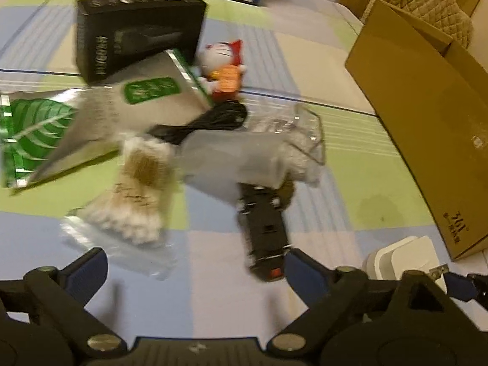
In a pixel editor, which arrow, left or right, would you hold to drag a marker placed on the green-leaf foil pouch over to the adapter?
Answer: Right
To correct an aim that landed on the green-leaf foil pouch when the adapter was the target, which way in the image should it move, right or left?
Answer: Right
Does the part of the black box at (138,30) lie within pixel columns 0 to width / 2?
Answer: Yes
